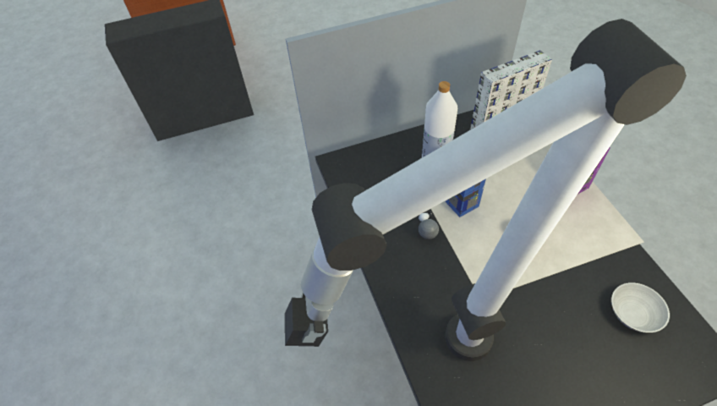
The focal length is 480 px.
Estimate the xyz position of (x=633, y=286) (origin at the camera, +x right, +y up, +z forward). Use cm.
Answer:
(69.2, -20.9, 121.0)

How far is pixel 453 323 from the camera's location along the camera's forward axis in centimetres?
117.3

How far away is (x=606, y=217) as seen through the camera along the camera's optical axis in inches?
54.36

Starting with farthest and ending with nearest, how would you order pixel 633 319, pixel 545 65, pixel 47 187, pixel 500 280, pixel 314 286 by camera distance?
pixel 47 187 → pixel 545 65 → pixel 633 319 → pixel 500 280 → pixel 314 286

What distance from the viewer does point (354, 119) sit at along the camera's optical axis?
161.9 cm

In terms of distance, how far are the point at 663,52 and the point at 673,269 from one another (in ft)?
6.082

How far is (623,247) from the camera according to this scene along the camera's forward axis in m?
1.319

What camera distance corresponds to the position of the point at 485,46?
157.7cm

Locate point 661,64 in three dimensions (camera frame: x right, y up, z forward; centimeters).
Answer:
(32.9, 15.0, 52.2)

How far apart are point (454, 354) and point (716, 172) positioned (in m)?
1.994

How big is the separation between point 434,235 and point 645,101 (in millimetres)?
810

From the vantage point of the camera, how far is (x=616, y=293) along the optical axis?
1206mm

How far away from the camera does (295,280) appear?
6.869ft

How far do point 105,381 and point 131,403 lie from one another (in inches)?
6.00

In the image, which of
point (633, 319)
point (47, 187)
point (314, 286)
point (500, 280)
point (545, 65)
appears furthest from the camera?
point (47, 187)

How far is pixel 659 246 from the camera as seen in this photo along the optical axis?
6.923 ft

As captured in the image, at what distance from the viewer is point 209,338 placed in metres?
1.950

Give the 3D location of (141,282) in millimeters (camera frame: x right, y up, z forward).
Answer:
(-957, -352, 2122)

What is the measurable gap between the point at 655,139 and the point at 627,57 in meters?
2.321

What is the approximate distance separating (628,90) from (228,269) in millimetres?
1880

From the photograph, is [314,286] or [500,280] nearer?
[314,286]

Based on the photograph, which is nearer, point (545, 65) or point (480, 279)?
point (480, 279)

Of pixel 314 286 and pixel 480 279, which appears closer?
pixel 314 286
